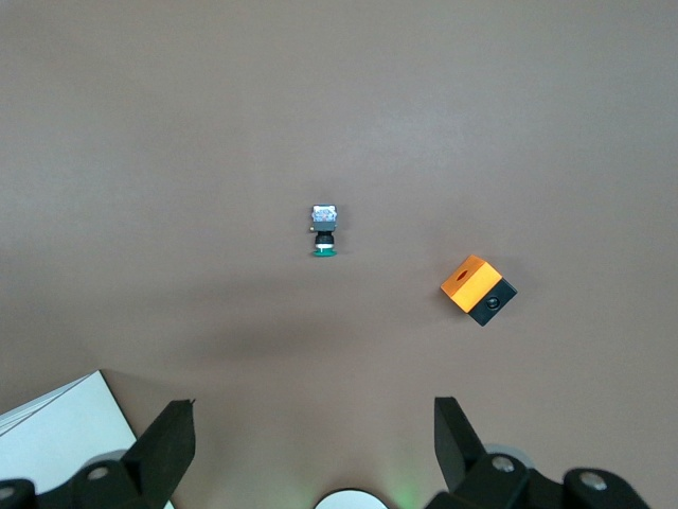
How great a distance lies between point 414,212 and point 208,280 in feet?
1.14

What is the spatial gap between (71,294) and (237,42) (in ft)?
1.59

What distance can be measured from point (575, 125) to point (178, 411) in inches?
26.43

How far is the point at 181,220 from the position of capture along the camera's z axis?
650mm

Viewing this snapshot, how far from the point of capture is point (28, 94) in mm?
628

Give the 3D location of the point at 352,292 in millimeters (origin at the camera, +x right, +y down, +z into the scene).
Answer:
(17, 58, 660)

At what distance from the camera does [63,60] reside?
2.032 ft

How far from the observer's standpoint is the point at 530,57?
1.969 feet

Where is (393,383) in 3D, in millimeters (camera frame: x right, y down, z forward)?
(87, 211, 681)

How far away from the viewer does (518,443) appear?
0.69 metres

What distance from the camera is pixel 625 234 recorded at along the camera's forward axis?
63.3cm

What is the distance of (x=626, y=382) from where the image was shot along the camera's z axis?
67.0 cm

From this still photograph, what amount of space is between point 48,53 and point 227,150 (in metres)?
0.31

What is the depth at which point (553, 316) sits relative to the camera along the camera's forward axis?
2.156ft

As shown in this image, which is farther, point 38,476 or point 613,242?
point 613,242

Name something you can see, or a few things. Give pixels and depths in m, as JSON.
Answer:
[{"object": "button", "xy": [324, 231], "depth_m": 0.630}]

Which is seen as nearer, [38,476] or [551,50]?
[38,476]
